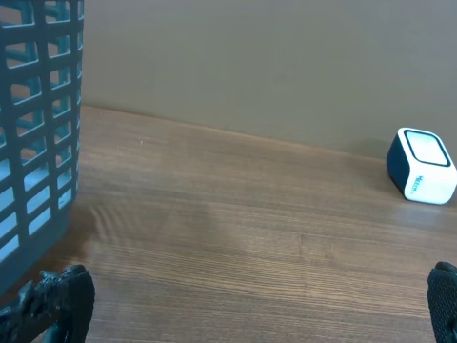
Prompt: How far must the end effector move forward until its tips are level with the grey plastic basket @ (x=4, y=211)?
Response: 10.5 centimeters

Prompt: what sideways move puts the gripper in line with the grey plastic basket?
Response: 18.1 centimeters left

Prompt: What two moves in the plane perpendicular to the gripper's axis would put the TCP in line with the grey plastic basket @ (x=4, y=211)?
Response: 18.1 centimeters left; 4.4 centimeters down

